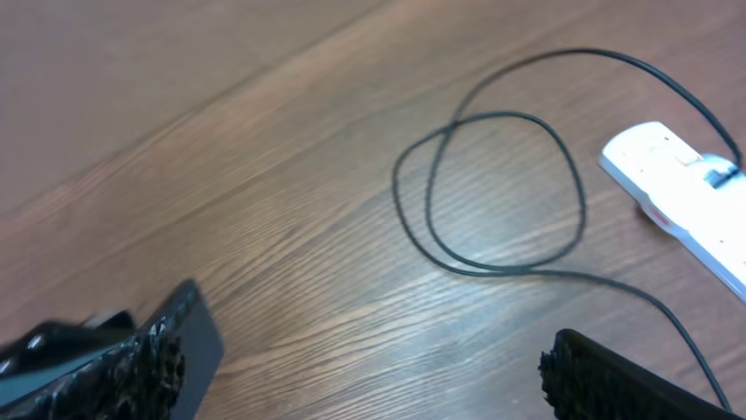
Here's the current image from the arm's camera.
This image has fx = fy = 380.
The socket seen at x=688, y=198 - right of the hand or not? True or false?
True.
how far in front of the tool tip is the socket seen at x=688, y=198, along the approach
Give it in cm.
21.8 centimetres.
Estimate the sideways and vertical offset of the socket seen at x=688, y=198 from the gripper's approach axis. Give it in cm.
26.5 centimetres to the right; 5.1 centimetres down.
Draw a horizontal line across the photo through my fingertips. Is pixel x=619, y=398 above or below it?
Below.
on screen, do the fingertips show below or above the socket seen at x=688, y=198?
Below.
